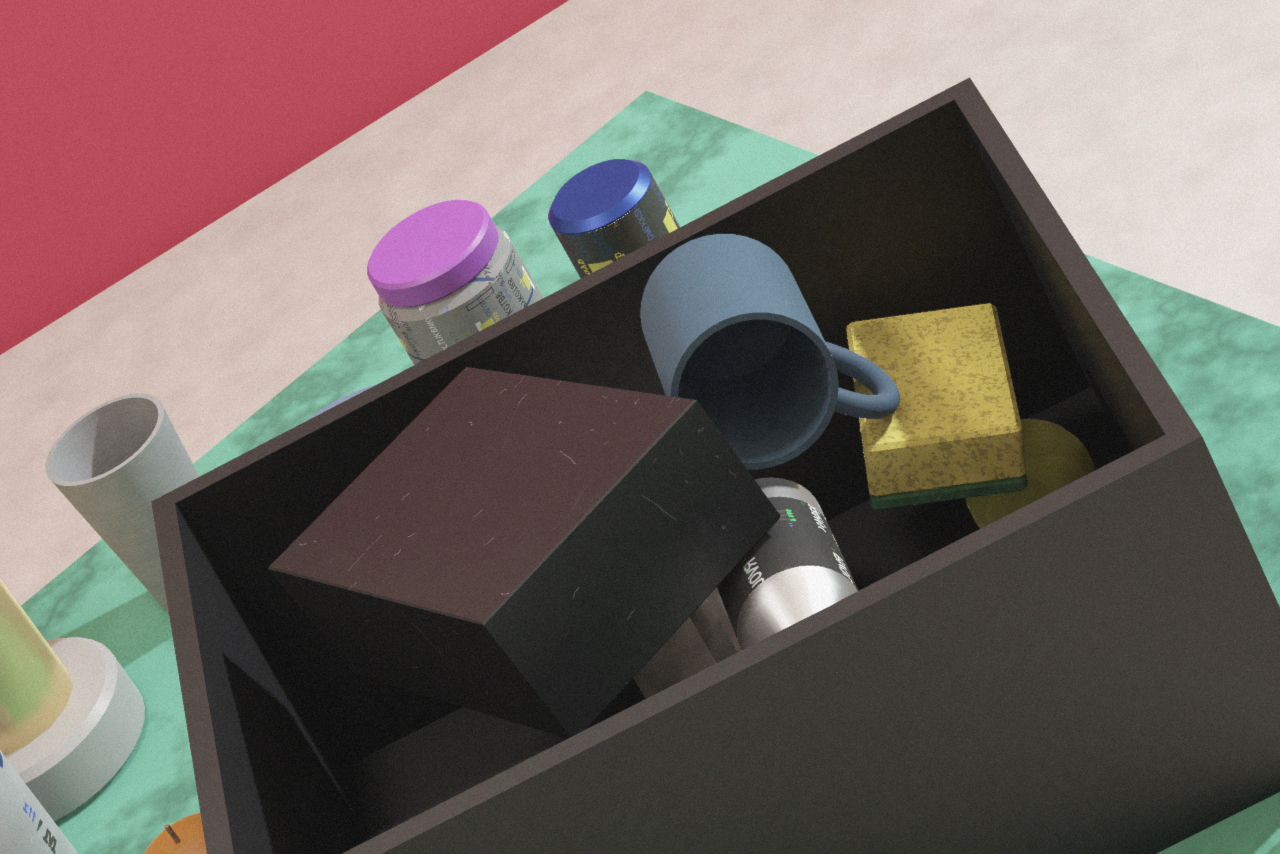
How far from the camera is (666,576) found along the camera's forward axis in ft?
4.48

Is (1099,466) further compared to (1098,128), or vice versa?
(1098,128)

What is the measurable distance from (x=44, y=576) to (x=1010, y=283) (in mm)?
2246

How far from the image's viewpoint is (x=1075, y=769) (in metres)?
1.33

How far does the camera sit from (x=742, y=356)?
150.8cm

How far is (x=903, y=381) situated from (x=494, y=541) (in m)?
0.21

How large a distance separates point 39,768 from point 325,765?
0.18 m

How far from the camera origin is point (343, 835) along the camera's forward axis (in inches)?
60.12

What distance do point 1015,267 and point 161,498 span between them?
388mm

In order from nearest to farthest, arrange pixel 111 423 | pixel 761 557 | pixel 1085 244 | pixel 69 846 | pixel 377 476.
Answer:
1. pixel 761 557
2. pixel 377 476
3. pixel 69 846
4. pixel 111 423
5. pixel 1085 244

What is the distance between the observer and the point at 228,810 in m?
1.35

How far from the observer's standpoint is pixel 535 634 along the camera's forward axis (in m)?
1.33

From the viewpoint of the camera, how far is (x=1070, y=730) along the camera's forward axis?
132.1cm

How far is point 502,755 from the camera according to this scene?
1.58 meters

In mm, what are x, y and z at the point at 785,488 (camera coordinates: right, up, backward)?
(59, -25, -1425)

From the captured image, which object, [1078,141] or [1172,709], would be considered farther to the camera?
[1078,141]

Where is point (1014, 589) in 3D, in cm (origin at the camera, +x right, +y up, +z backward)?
(13.6, -5.9, -128.2)
